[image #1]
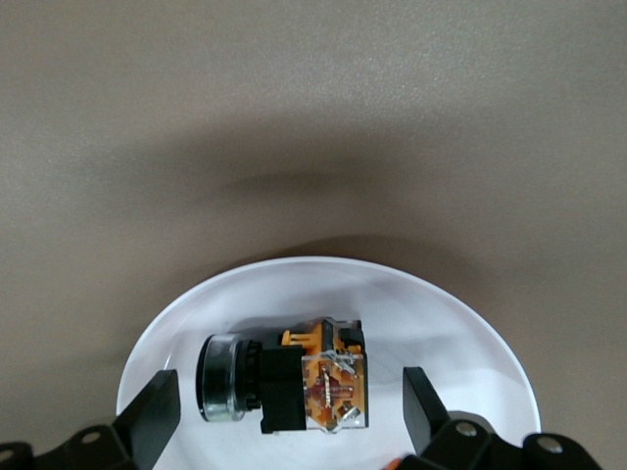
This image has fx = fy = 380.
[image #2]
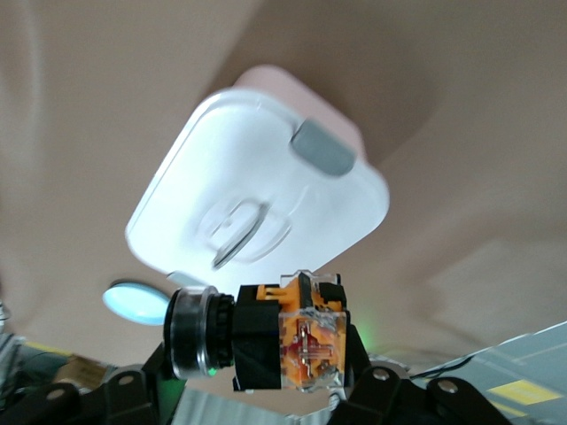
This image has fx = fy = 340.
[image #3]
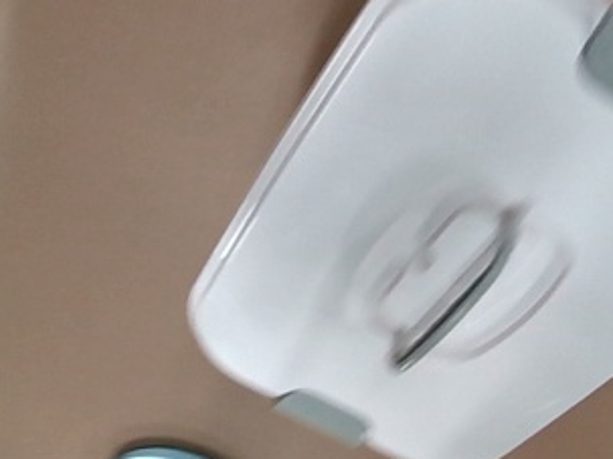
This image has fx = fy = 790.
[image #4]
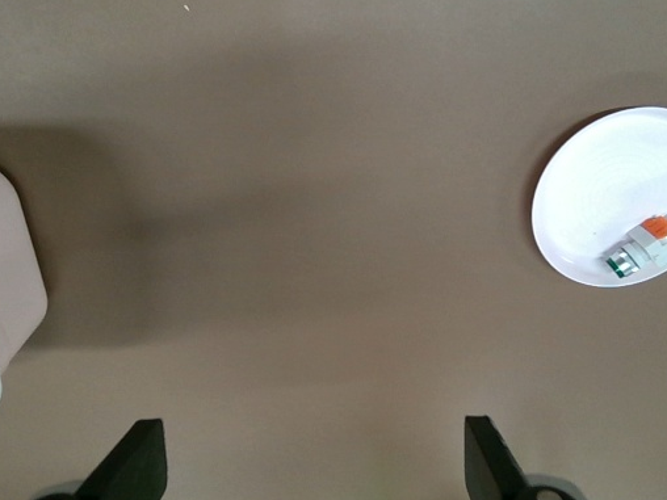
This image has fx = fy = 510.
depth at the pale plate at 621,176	0.49 m
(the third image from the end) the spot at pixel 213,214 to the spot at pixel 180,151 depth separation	0.06 m
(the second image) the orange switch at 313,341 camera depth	0.12 m
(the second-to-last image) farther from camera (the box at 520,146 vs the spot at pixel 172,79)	the spot at pixel 172,79
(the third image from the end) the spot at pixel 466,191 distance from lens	0.53 m
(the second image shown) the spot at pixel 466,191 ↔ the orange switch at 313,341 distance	0.50 m
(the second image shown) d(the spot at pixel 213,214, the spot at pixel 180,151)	0.09 m
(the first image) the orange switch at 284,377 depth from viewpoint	0.15 m
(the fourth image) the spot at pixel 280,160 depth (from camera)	0.49 m
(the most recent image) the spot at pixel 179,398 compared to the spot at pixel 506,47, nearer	the spot at pixel 506,47
